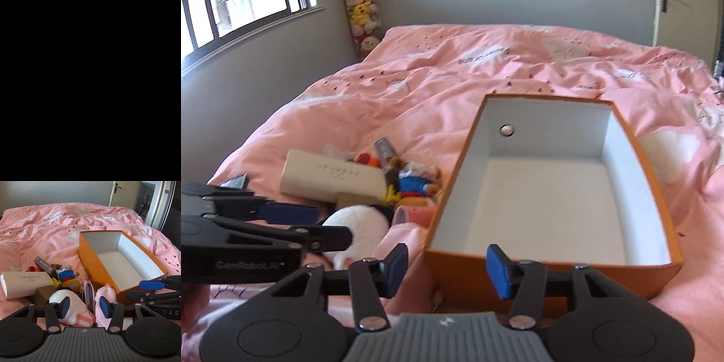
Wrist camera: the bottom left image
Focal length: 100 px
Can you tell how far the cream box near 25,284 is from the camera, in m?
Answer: 0.203 meters
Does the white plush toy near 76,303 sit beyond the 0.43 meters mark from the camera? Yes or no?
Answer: no
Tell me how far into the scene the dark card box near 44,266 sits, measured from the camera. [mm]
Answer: 299 millimeters
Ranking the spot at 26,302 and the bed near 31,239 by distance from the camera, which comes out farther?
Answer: the bed near 31,239
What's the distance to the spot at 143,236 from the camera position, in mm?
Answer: 494 millimeters
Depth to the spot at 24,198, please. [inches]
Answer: 46.0 inches
